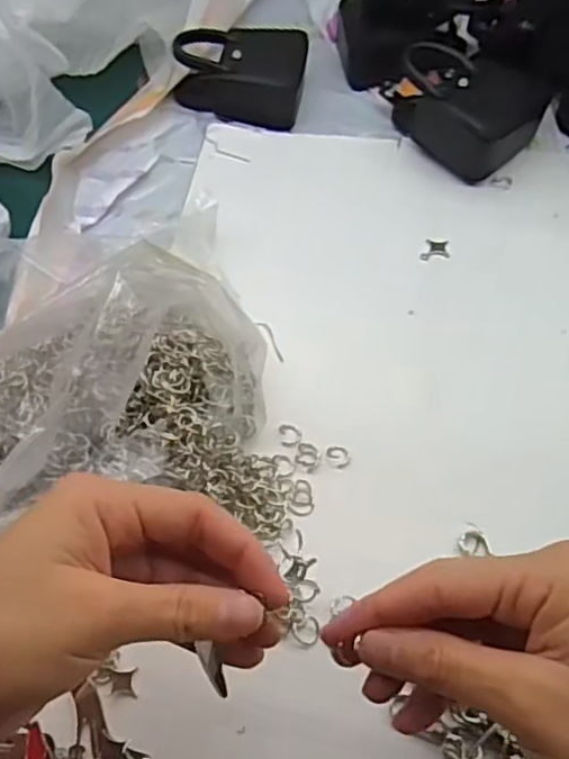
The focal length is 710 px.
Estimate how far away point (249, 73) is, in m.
0.516
